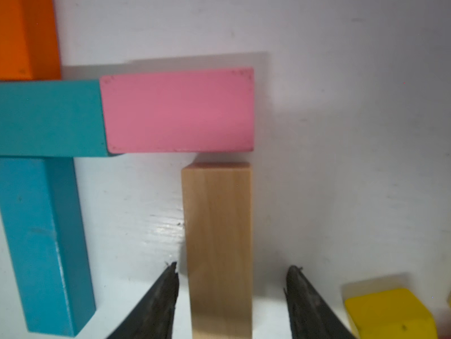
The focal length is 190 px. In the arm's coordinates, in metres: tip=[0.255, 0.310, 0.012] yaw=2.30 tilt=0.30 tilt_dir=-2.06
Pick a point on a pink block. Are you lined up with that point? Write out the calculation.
Pink block: pixel (178, 110)
Where the gripper would land: (236, 278)
Offset right in the picture ≈ -0.023 m
Offset up in the picture ≈ 0.074 m
Picture right, in the arm's axes = (cos(yaw), sin(yaw)) = (cos(2.30), sin(2.30)) = (-0.666, 0.746)
Picture up, in the arm's axes = (-sin(yaw), cos(yaw)) = (-0.746, -0.666)
Move = offset right × picture right + offset up × picture up = -0.023 × (-0.666, 0.746) + 0.074 × (-0.746, -0.666) = (-0.040, -0.066) m
Goal = tip + move = (0.255, 0.310) + (-0.040, -0.066) = (0.215, 0.244) m
Distance to move = √((-0.040)² + (-0.066)²) = 0.077 m
Lined up (within 0.02 m)? 0.077 ≥ 0.02, so no
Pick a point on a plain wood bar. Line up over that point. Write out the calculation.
Plain wood bar: pixel (218, 234)
Where the gripper would land: (236, 278)
Offset right in the picture ≈ -0.008 m
Offset up in the picture ≈ 0.026 m
Picture right, in the arm's axes = (cos(yaw), sin(yaw)) = (cos(2.30), sin(2.30)) = (-0.666, 0.746)
Picture up, in the arm's axes = (-sin(yaw), cos(yaw)) = (-0.746, -0.666)
Move = offset right × picture right + offset up × picture up = -0.008 × (-0.666, 0.746) + 0.026 × (-0.746, -0.666) = (-0.014, -0.023) m
Goal = tip + move = (0.255, 0.310) + (-0.014, -0.023) = (0.241, 0.287) m
Distance to move = √((-0.014)² + (-0.023)²) = 0.027 m
Already lined up (within 0.02 m)? 0.027 ≥ 0.02, so no
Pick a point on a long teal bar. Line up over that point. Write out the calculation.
Long teal bar: pixel (41, 240)
Where the gripper would land: (236, 278)
Offset right in the picture ≈ -0.094 m
Offset up in the picture ≈ 0.017 m
Picture right, in the arm's axes = (cos(yaw), sin(yaw)) = (cos(2.30), sin(2.30)) = (-0.666, 0.746)
Picture up, in the arm's axes = (-sin(yaw), cos(yaw)) = (-0.746, -0.666)
Move = offset right × picture right + offset up × picture up = -0.094 × (-0.666, 0.746) + 0.017 × (-0.746, -0.666) = (0.050, -0.081) m
Goal = tip + move = (0.255, 0.310) + (0.050, -0.081) = (0.305, 0.229) m
Distance to move = √(0.050² + (-0.081)²) = 0.095 m
Already lined up (within 0.02 m)? 0.095 ≥ 0.02, so no
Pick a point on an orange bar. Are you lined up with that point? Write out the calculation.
Orange bar: pixel (10, 38)
Where the gripper would land: (236, 278)
Offset right in the picture ≈ -0.089 m
Offset up in the picture ≈ 0.100 m
Picture right, in the arm's axes = (cos(yaw), sin(yaw)) = (cos(2.30), sin(2.30)) = (-0.666, 0.746)
Picture up, in the arm's axes = (-sin(yaw), cos(yaw)) = (-0.746, -0.666)
Move = offset right × picture right + offset up × picture up = -0.089 × (-0.666, 0.746) + 0.100 × (-0.746, -0.666) = (-0.015, -0.133) m
Goal = tip + move = (0.255, 0.310) + (-0.015, -0.133) = (0.240, 0.177) m
Distance to move = √((-0.015)² + (-0.133)²) = 0.134 m
Lined up (within 0.02 m)? 0.134 ≥ 0.02, so no
